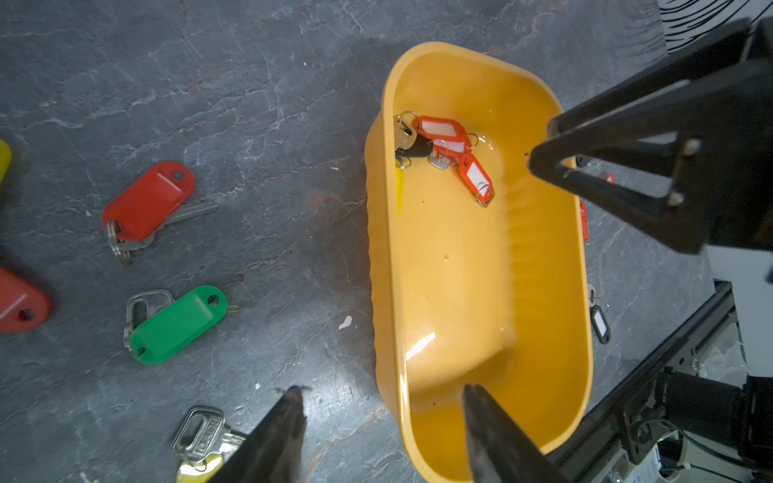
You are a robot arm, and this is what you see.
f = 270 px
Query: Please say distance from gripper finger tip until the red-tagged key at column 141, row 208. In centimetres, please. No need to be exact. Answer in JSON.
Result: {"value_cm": 16}
